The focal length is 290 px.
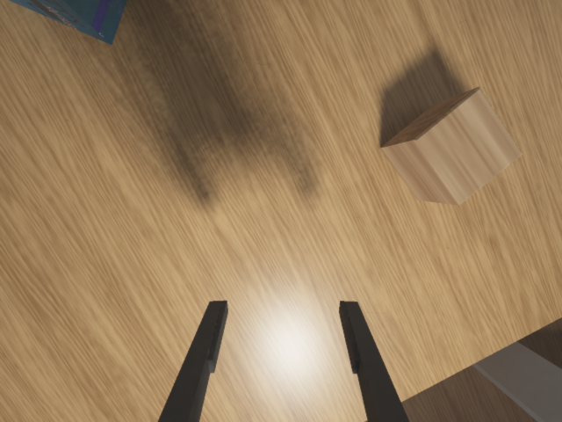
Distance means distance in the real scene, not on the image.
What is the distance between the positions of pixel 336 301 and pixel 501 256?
0.486 ft

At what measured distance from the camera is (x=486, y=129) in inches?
7.27

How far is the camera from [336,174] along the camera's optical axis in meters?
0.233

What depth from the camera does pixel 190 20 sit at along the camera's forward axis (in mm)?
212

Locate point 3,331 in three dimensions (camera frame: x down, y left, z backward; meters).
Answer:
(0.092, 0.212, -0.225)

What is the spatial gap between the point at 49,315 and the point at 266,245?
17.5 cm

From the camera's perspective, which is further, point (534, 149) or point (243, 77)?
point (534, 149)

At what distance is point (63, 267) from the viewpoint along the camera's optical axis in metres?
0.223

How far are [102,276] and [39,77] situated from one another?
0.490ft

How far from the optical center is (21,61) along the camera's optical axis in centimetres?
20.6

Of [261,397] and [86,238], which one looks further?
[261,397]

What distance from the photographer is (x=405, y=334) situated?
0.253 metres

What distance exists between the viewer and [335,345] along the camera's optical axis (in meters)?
0.249

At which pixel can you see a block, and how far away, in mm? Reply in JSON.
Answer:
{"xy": [452, 149], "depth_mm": 184}

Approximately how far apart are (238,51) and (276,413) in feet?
0.963

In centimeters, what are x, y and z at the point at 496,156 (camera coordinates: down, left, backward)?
(-3.4, -13.7, -18.7)

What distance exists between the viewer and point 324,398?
0.253 metres
